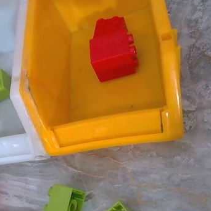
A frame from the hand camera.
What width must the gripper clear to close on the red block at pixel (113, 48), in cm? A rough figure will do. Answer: I'd put it at 4 centimeters.
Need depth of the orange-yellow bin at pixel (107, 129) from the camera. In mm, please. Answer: I'd estimate 199 millimeters.
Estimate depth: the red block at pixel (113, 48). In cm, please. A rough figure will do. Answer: Close to 23 centimeters.
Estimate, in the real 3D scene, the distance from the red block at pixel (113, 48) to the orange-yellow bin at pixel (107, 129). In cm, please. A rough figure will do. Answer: Around 9 centimeters.
